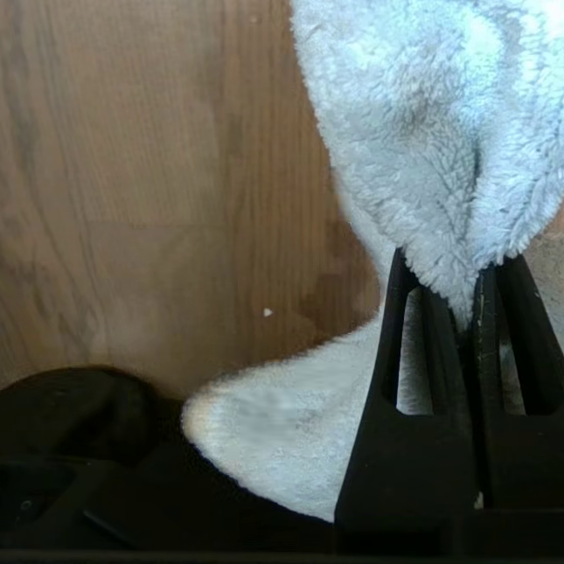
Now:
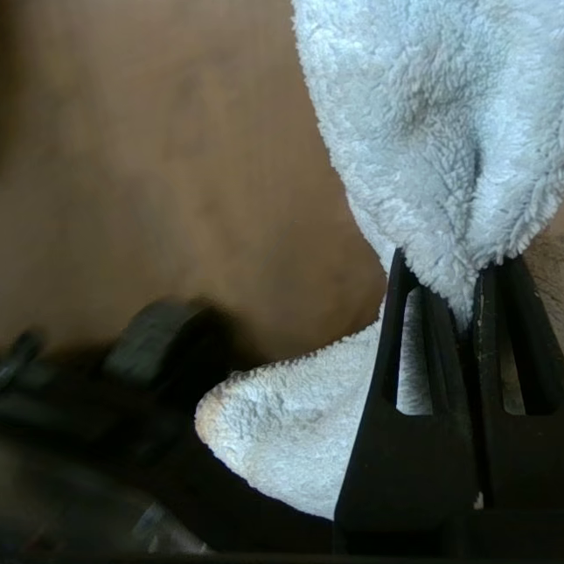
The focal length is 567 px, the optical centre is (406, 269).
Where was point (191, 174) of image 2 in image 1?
out of view
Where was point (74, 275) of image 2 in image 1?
out of view
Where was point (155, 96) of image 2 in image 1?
out of view
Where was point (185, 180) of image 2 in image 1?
out of view
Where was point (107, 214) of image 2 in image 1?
out of view
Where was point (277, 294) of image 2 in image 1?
out of view
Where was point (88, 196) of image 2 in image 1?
out of view
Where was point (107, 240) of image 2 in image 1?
out of view
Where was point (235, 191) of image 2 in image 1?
out of view
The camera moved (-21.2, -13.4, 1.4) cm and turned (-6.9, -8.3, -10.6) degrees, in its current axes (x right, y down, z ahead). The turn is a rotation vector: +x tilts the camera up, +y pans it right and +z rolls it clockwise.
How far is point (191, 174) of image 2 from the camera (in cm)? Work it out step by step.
In image 1: out of view, so can't triangulate
Depth ~ 55.4 cm
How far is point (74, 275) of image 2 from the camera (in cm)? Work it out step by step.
In image 1: out of view, so can't triangulate
Depth ~ 65.9 cm
